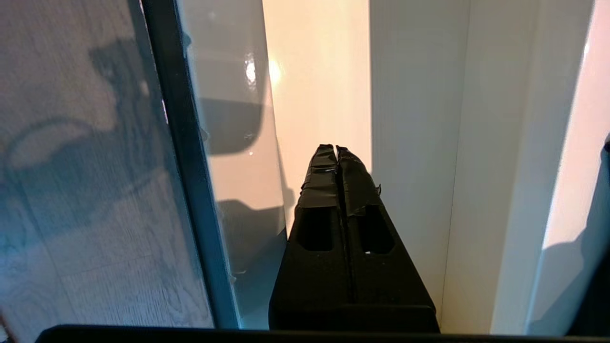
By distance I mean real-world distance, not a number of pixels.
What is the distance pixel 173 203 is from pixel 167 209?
1.4cm

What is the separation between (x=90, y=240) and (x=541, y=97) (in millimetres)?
585

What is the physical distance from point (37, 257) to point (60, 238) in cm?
4.2

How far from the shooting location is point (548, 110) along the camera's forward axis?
5.30 inches

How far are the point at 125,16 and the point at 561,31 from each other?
478 mm

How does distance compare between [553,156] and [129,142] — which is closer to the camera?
[553,156]

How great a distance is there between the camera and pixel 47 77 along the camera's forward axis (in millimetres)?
408

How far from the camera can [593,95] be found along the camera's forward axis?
0.123 m

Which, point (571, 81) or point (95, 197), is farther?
point (95, 197)

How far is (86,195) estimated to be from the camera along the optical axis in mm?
464

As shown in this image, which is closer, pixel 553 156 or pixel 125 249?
pixel 553 156

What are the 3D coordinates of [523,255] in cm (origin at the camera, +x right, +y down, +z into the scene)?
(11.4, 4.3, 15.9)

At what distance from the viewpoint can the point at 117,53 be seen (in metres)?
0.424

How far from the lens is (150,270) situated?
531 mm

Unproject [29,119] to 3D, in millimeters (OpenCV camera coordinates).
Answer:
(-376, -73, 415)

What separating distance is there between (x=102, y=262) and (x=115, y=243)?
0.039 m

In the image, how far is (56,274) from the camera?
0.480m

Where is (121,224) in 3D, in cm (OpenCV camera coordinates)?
(-29.7, 8.3, 49.2)

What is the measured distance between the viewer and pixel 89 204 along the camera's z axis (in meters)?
0.469

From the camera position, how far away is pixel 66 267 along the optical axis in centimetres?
48.3

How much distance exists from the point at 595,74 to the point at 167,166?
49.9 cm
